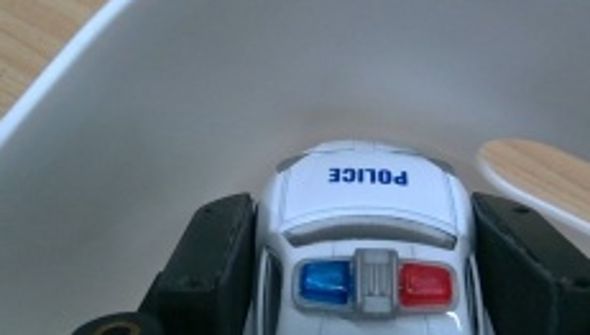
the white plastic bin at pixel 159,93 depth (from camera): 8.7 cm
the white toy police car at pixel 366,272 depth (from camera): 7.7 cm
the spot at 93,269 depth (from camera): 8.7 cm
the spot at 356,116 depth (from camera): 9.5 cm
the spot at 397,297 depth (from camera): 7.6 cm
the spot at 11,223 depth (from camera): 7.5 cm
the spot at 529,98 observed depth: 8.9 cm
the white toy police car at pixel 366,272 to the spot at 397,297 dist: 0.6 cm
